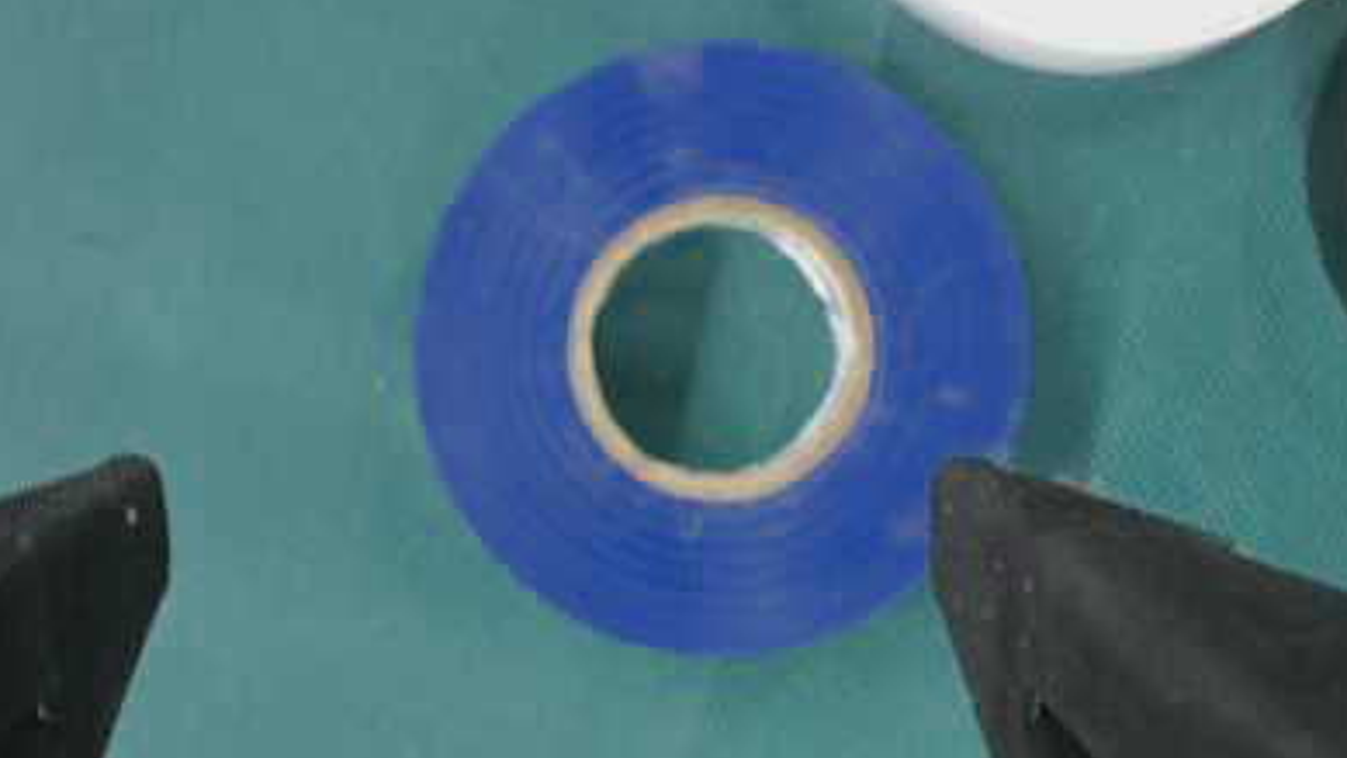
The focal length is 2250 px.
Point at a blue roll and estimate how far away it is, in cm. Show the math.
Location: (787, 147)
Endpoints: (544, 592), (893, 97)
Size in the image = √((893 - 544)² + (592 - 97)²) = 606 px
True size ≈ 7.2 cm
Distance = focal length · true size / size in the image = 2250 · 7.2 / 606 = 26.7 cm
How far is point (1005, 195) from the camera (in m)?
0.285
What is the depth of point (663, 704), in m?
0.289
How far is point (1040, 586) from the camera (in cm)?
12.3
